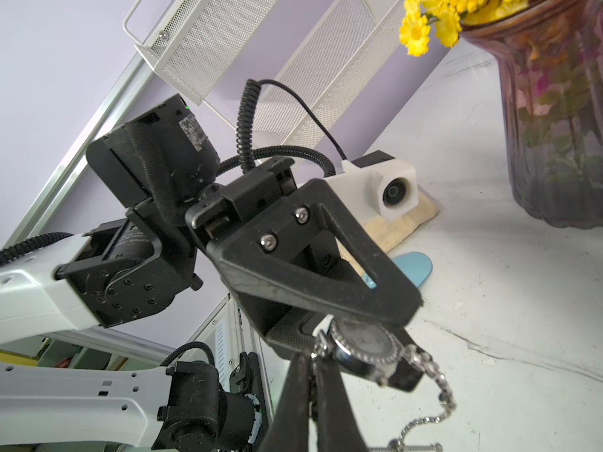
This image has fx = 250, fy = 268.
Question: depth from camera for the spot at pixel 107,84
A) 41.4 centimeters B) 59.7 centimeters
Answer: A

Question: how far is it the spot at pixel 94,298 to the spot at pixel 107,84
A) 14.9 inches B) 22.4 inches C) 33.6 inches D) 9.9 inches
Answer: A

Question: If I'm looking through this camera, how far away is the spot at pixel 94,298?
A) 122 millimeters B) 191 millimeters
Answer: B

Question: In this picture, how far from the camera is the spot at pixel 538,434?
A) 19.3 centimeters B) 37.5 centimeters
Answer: A

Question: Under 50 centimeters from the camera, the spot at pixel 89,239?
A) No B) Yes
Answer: B

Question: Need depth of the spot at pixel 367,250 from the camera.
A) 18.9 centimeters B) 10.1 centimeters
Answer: B

